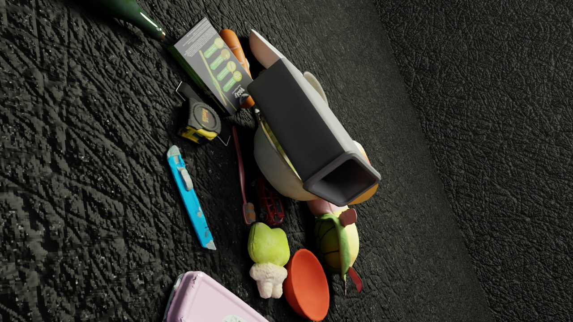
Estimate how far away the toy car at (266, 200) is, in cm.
71.8
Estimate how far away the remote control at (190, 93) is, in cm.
67.2
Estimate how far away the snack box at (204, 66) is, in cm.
69.8
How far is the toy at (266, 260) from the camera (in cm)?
64.4
